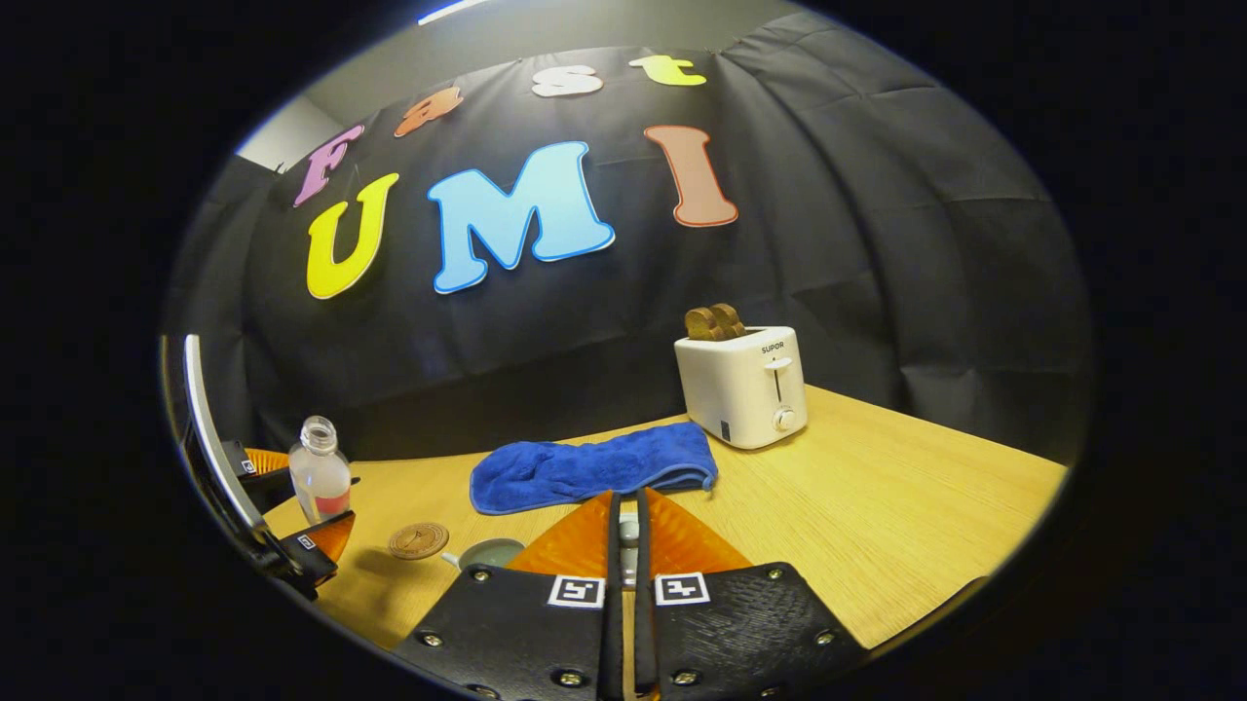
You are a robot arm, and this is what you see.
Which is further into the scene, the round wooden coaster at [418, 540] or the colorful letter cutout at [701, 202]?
colorful letter cutout

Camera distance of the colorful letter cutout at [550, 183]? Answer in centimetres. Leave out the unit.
53.2

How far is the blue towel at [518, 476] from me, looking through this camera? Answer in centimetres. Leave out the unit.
36.9

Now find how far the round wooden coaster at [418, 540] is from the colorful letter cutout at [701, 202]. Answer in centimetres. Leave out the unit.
81.7

